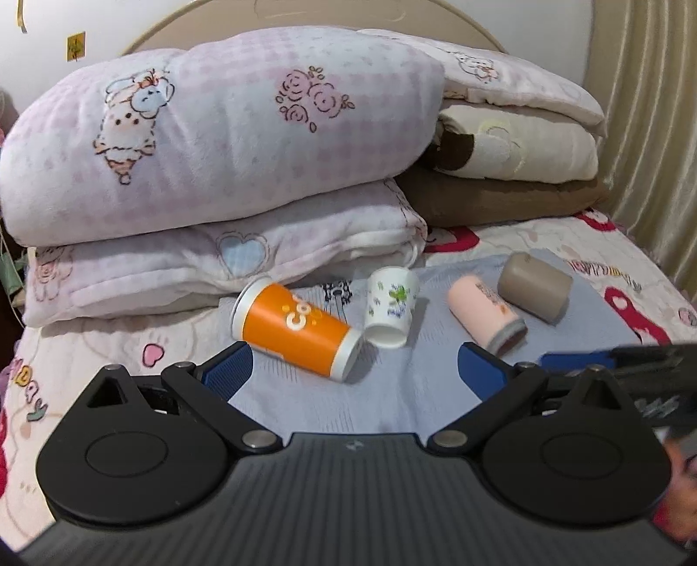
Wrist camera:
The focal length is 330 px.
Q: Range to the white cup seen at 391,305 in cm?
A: 37.5 cm, roughly.
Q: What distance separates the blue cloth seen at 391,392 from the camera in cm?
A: Close to 34.4 cm.
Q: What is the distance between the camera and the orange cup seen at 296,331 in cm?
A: Roughly 33.4 cm from the viewpoint.
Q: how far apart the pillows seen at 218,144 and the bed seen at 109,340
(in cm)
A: About 31.7 cm apart.
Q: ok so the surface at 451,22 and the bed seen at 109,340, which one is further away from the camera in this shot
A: The surface at 451,22 sits farther back.
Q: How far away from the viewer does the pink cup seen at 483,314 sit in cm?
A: Its depth is about 37.6 cm.
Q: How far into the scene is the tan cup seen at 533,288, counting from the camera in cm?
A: It's about 41.4 cm away.
